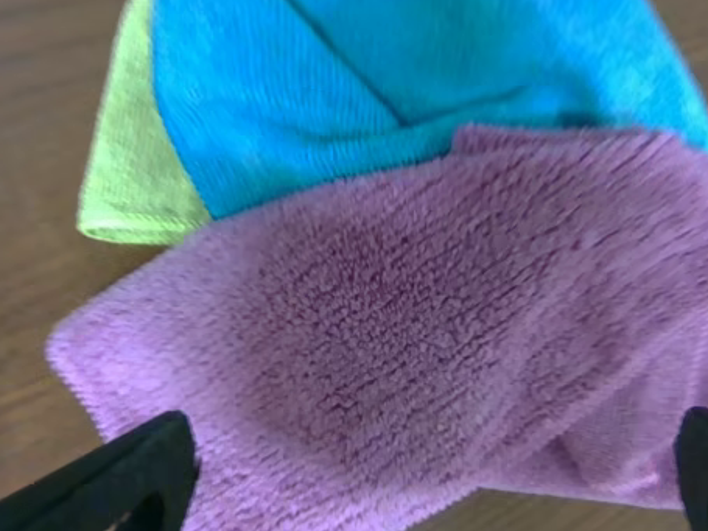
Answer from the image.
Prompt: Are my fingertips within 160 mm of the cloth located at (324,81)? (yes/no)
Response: yes

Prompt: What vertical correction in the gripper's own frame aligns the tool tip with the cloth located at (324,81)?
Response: 59 mm up

